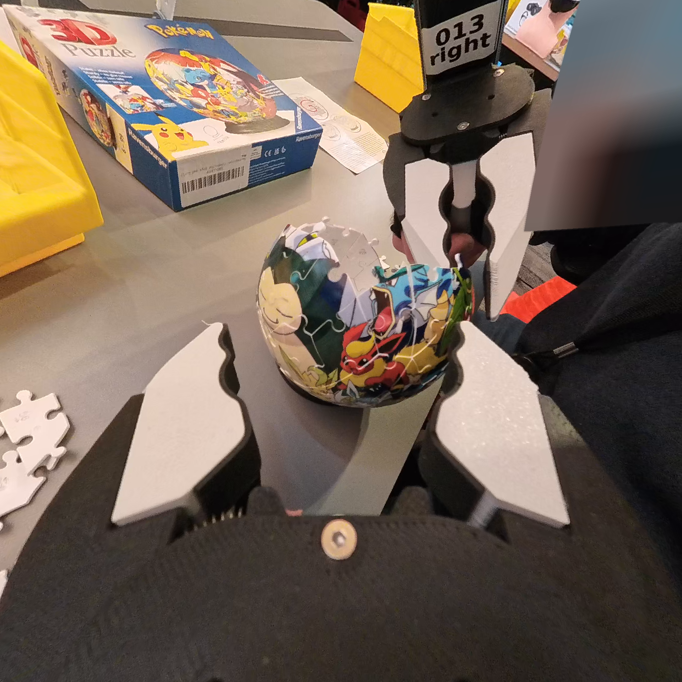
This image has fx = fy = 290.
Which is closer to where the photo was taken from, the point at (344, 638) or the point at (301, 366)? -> the point at (344, 638)
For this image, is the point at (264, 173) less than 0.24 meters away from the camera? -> no
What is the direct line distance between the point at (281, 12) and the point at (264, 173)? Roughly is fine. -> 0.61 meters
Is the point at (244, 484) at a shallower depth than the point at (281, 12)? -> yes
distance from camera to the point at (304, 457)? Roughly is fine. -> 0.19 meters
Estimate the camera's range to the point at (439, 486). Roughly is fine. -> 0.07 meters
